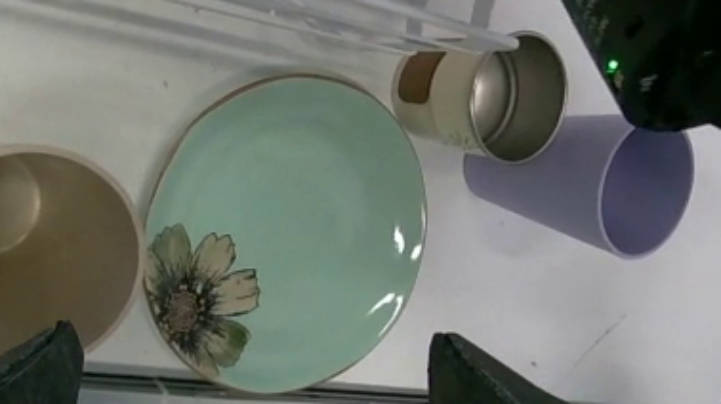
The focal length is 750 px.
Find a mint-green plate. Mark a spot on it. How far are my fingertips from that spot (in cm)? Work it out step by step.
Where the fingertips would meet: at (251, 343), depth ≈ 14.9 cm
Mint-green plate: at (287, 216), depth ≈ 46.4 cm
Ahead = object depth − fingertip depth = 46.4 − 14.9 = 31.5 cm
Right of the fingertips ≈ 0.9 cm
Down from the fingertips ≈ -4.1 cm
Distance = √(ahead² + right² + down²) = √(31.5² + 0.9² + (-4.1)²) = 31.8 cm
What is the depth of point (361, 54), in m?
0.471
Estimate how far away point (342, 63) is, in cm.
46.6
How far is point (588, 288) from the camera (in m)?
0.637
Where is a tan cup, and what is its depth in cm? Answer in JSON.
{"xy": [23, 241], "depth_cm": 39.2}
